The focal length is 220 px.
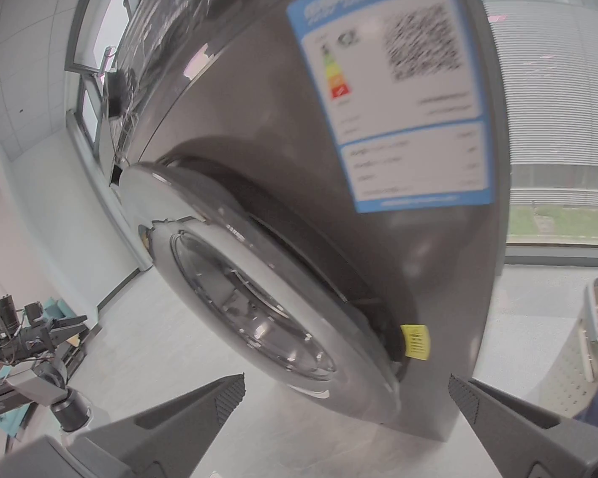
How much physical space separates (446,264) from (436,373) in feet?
0.461

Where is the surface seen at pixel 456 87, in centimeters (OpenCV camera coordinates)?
(5.4, -5.8, 6.0)

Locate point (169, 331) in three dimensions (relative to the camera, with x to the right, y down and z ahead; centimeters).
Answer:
(-90.3, 59.3, 133.3)

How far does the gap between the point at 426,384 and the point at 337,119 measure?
26.1cm

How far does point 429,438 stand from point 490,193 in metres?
0.582

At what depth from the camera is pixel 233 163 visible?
0.500ft

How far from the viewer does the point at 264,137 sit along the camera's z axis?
12.4 cm

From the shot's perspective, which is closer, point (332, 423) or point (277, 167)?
point (277, 167)

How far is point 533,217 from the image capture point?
1.831 feet

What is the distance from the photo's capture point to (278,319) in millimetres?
462

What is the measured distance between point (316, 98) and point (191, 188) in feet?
0.287

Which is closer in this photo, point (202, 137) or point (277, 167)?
point (277, 167)

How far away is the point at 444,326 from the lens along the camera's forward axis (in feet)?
0.405

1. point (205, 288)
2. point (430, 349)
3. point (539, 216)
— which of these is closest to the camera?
point (430, 349)

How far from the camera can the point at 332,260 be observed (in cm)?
13.5

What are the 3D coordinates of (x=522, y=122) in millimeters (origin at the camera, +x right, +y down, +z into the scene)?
(703, -427, 453)

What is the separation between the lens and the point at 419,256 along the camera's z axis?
108mm

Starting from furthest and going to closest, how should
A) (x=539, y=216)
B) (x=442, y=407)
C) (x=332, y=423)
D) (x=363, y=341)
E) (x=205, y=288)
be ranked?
(x=539, y=216)
(x=332, y=423)
(x=205, y=288)
(x=442, y=407)
(x=363, y=341)

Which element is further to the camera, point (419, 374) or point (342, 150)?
point (419, 374)

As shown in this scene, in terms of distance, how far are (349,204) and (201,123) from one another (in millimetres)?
119

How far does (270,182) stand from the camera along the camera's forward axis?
142mm

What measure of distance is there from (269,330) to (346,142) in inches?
16.87

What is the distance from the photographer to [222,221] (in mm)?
122
